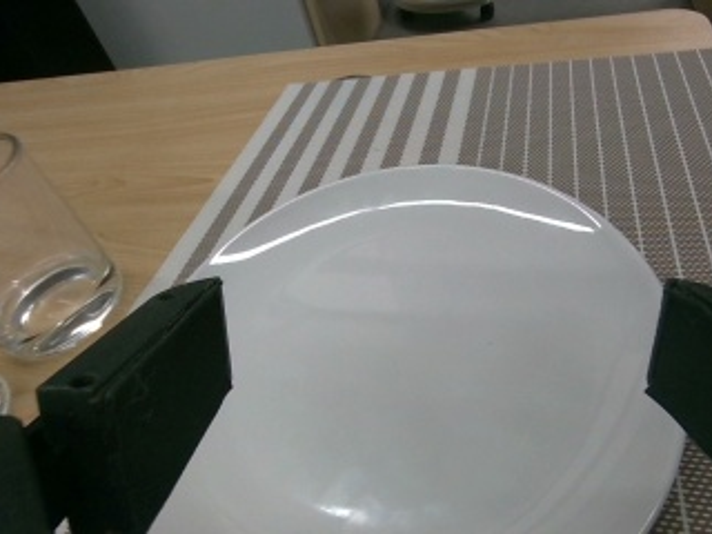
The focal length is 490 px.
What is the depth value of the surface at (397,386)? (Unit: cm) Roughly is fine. The camera is 18 centimeters from the surface at (397,386).
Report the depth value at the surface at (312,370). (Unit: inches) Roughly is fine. About 8 inches from the camera.
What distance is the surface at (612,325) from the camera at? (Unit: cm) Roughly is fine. Around 16 centimeters.
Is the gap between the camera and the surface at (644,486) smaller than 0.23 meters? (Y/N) Y
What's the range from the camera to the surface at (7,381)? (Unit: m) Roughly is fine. Close to 0.24 meters.
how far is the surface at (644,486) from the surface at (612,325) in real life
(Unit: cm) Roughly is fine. Estimated: 6 centimeters.
